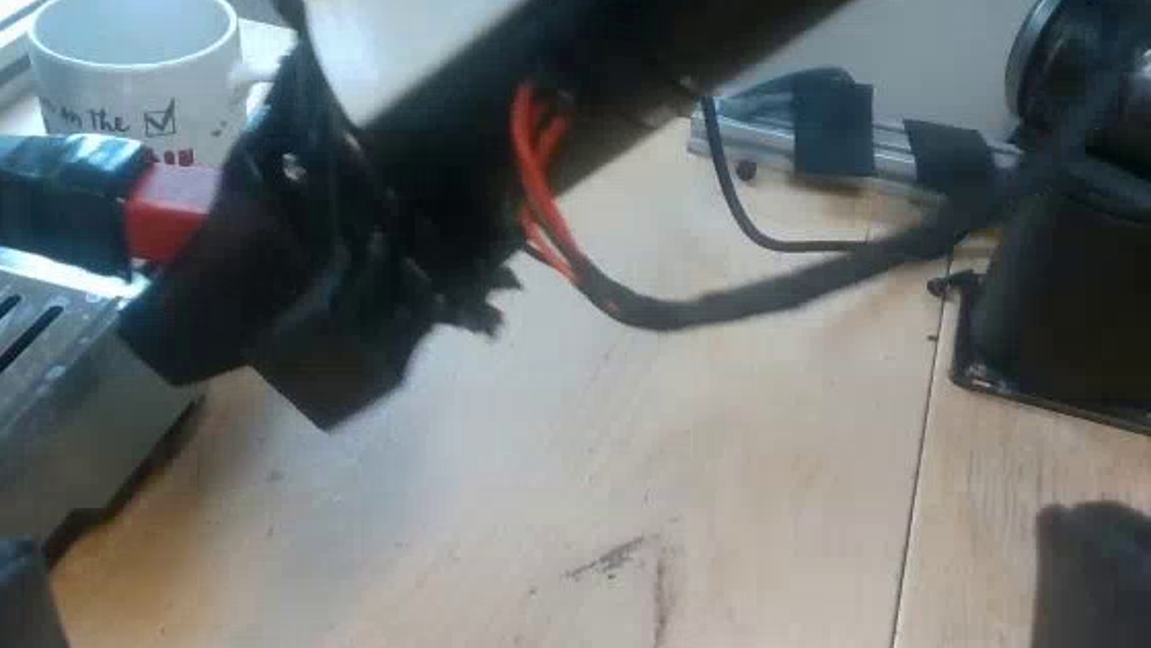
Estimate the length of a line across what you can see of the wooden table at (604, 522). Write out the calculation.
Physical size ≈ 31.5 cm
Endpoints: (114, 521), (1030, 524)
Size in pixels = √((1030 − 114)² + (524 − 521)²) = 916 px
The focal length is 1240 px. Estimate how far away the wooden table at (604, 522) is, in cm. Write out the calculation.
Distance from the camera = focal length × physical size ÷ size in pixels = 1240 × 31.5 ÷ 916 = 42.6 cm
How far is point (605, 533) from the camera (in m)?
0.425
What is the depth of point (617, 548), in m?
0.421
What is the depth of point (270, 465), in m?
0.442
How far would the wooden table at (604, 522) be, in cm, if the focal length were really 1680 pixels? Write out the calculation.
Distance from the camera = focal length × physical size ÷ size in pixels = 1680 × 31.5 ÷ 916 = 57.8 cm
